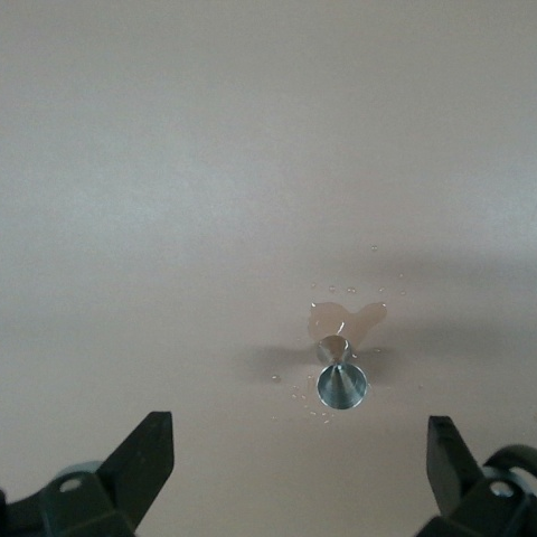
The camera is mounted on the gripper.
Measured along the approach axis, the fingertips are short of the small silvery hourglass-shaped metal measure by 25.4 centimetres.
The small silvery hourglass-shaped metal measure is positioned to the gripper's right.
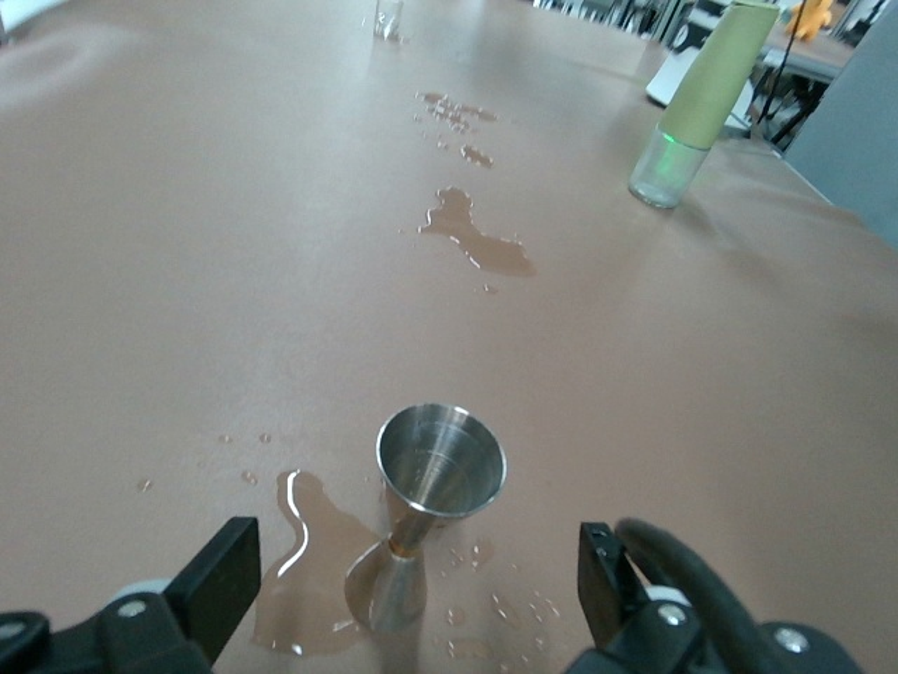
Measured along the approach axis, the fingertips are short of the pouring lip by 5.3 centimetres.
